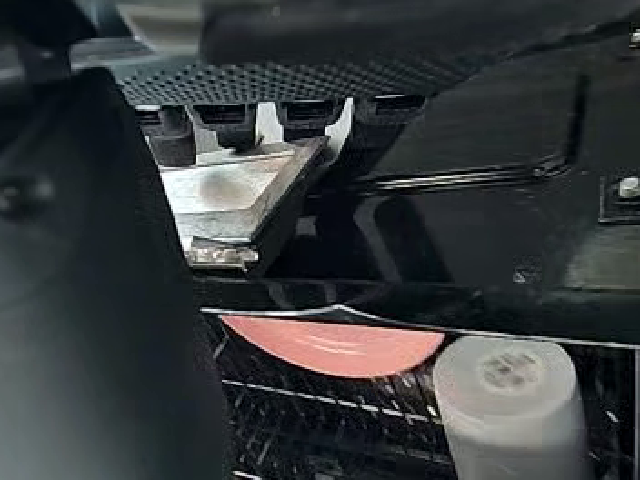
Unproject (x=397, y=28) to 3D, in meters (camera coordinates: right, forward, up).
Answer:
(0.008, 0.059, 0.022)

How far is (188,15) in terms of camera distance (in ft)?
0.178

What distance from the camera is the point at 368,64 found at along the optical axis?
7.0 centimetres

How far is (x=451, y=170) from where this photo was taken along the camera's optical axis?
0.153 meters

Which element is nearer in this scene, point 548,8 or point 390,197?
point 548,8

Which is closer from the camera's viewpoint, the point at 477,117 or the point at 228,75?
the point at 228,75

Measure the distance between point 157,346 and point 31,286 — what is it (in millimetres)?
16

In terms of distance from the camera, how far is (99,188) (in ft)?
0.177

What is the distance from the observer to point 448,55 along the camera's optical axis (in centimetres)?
7.0

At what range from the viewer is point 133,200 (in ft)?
0.192

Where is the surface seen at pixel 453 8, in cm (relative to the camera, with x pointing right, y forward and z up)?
(1.3, 5.7, 2.3)

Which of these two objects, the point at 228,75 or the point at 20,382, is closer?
the point at 20,382

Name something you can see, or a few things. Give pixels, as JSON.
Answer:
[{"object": "white cup", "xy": [515, 439]}]

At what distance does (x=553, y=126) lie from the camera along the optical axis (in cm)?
15.5

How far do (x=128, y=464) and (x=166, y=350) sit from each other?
0.013m

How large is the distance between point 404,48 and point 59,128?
0.125 ft

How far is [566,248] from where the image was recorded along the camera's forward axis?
0.136 metres

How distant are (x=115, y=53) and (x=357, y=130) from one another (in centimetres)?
11.4
